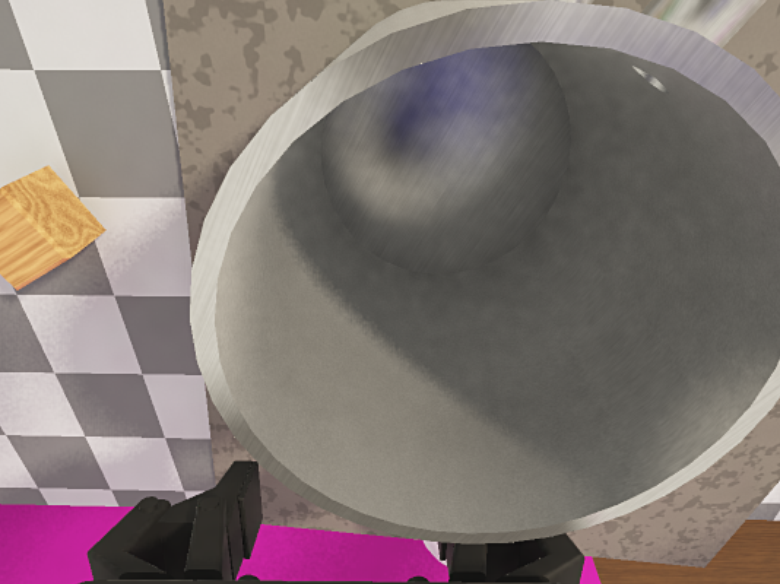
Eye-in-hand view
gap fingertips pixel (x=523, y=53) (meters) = 0.13
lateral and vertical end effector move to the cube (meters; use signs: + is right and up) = -0.09, 0.08
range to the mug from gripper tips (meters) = 0.08
